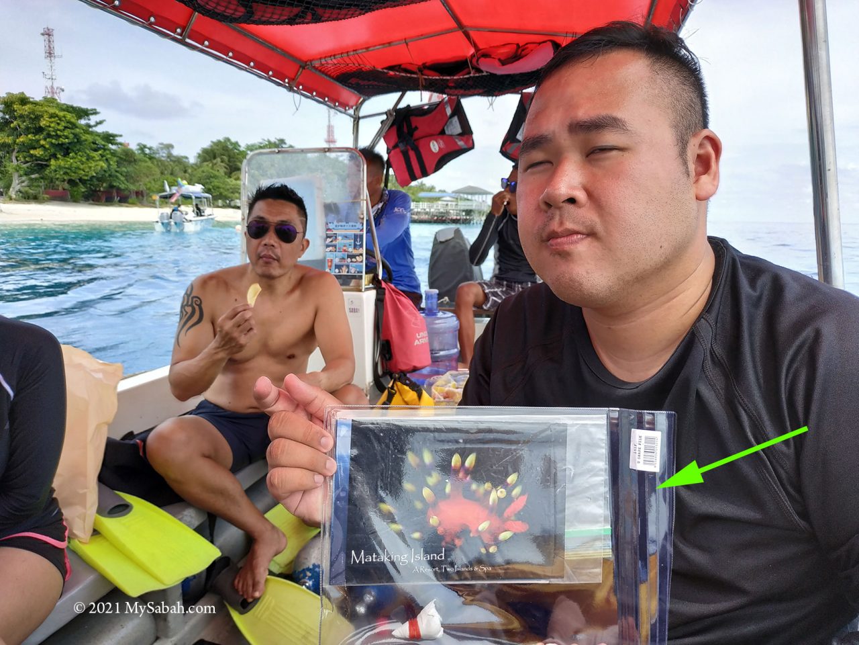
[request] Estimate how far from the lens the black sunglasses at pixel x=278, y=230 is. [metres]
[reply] 1.65
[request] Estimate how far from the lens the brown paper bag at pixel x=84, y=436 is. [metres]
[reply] 1.15
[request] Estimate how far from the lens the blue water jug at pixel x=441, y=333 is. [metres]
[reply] 2.62
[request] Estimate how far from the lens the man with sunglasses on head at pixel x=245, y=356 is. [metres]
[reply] 1.62
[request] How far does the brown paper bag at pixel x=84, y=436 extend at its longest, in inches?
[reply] 14
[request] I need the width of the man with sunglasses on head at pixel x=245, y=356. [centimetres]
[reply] 52
